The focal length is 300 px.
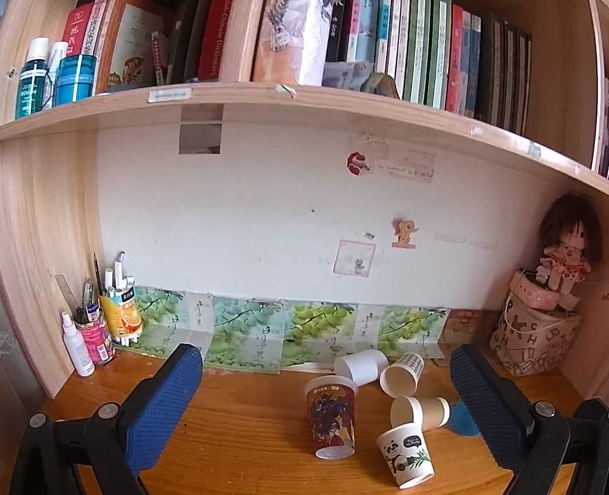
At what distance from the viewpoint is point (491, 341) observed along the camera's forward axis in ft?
2.03

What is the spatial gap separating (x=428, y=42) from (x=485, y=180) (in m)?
0.32

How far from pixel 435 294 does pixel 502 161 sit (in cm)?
32.3

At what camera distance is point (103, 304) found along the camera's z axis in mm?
480

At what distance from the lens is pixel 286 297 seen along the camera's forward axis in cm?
59.3

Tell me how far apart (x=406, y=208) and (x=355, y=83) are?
1.099ft

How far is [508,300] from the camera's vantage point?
0.57m

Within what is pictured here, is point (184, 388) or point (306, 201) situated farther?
point (306, 201)

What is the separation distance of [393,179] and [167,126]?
16.98 inches

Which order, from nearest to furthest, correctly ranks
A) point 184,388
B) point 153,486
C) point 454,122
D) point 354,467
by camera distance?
point 184,388 < point 454,122 < point 153,486 < point 354,467

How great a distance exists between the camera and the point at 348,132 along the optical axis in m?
0.49

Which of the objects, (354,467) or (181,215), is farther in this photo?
(181,215)

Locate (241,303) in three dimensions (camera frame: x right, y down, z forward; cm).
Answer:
(-13.1, 11.3, 59.5)

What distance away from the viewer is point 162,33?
13.11 inches

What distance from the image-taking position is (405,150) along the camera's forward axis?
494mm

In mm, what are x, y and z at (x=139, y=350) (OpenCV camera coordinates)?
(-350, 209, 524)

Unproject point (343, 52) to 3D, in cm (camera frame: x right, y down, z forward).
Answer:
(4.2, -23.3, 29.6)

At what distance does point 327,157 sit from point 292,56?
0.976 ft

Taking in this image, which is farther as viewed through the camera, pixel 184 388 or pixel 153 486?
pixel 153 486

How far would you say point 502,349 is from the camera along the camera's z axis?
566 millimetres

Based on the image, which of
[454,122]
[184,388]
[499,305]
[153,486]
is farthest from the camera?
[499,305]

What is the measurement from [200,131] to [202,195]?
11.9 cm

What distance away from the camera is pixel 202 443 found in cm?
35.6
